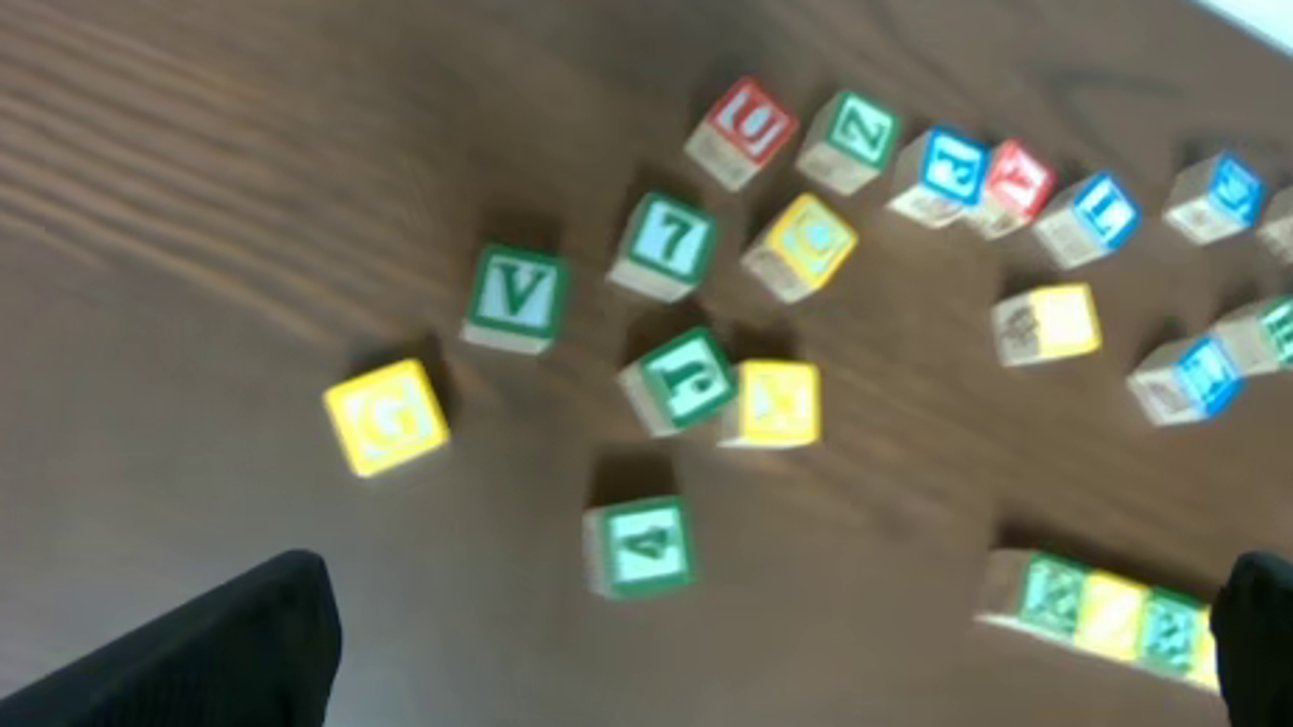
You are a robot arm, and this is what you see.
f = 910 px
[request] Set the gripper width for the yellow cube seen at 384,412: how wide is it?
[reply] 3.1 cm
[request] How far back from the lens is the yellow cube seen at 384,412?
[reply] 29.7 cm
